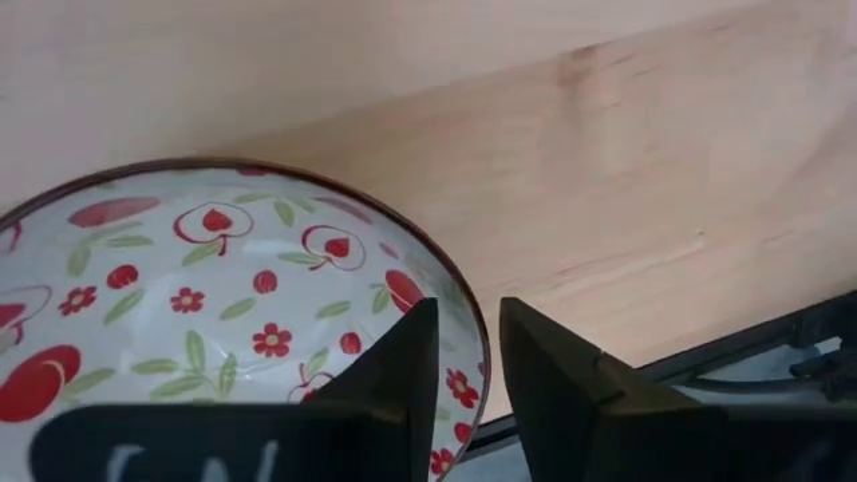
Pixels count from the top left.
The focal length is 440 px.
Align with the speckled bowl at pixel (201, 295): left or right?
left
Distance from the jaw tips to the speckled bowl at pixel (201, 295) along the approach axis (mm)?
12
